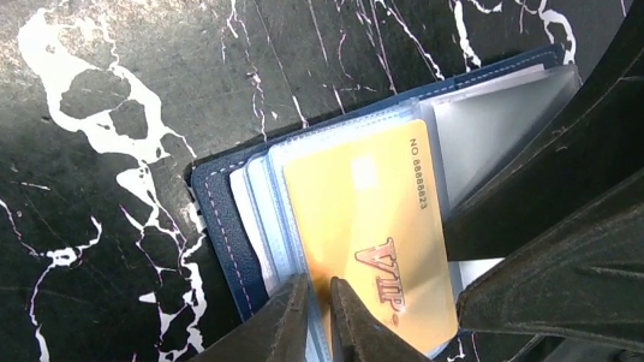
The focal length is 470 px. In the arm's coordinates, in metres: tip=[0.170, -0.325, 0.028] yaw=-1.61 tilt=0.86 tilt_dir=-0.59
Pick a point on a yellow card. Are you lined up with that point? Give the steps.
Yellow card: at (368, 227)
Going straight down, the gripper lands at: (315, 287)
Offset right in the image ≈ 0.018 m
Offset up in the image ≈ 0.019 m
Image right, in the arm's axes = (cos(yaw), sin(yaw)) = (cos(-1.61), sin(-1.61)) = (-0.039, -0.999)
Image up, in the arm's axes = (-sin(yaw), cos(yaw)) = (0.999, -0.039)
Move = offset right × image right + offset up × image up = 0.018 × (-0.039, -0.999) + 0.019 × (0.999, -0.039) = (0.018, -0.019) m
New position = tip + move = (0.170, -0.325) + (0.018, -0.019) = (0.188, -0.344) m
Distance to move = √(0.018² + (-0.019)²) = 0.026 m
Lined up (within 0.02 m)? 0.026 ≥ 0.02, so no
